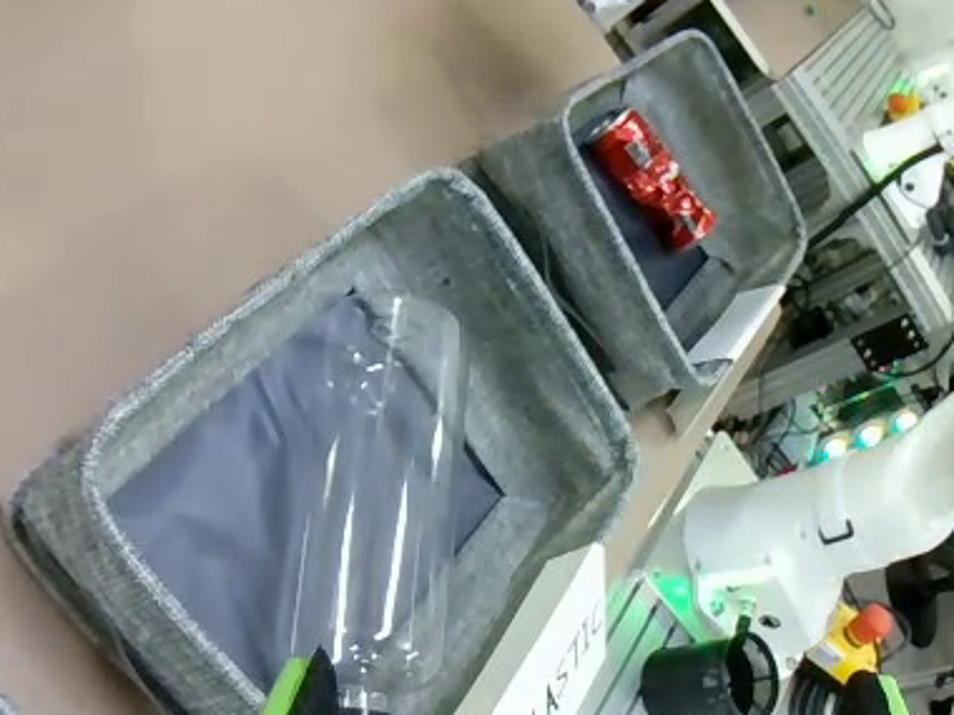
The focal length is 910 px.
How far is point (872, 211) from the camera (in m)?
1.71
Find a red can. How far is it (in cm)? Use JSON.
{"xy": [623, 144], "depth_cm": 72.2}
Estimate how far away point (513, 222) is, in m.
0.61
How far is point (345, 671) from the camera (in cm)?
46.1
